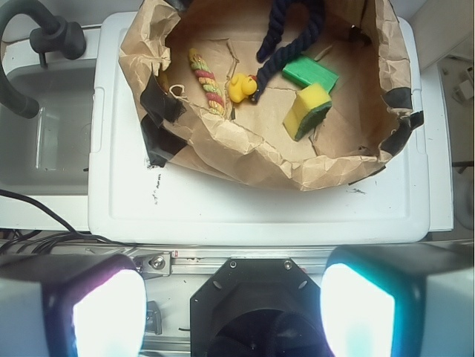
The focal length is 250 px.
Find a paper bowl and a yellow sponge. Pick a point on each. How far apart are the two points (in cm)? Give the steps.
Paper bowl: pixel (223, 137), depth ≈ 17.5 cm
Yellow sponge: pixel (308, 111), depth ≈ 24.4 cm
Gap in the image plane ≈ 9.3 cm
Depth gap = 24.4 - 17.5 = 6.9 cm
Distance = √(gap in the image plane² + depth gap²) = √(9.3² + 6.9²) = 11.6 cm
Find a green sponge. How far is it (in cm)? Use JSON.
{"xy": [309, 72], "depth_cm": 27.9}
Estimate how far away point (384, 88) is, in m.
0.198
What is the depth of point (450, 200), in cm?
28.5
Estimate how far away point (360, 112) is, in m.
0.286
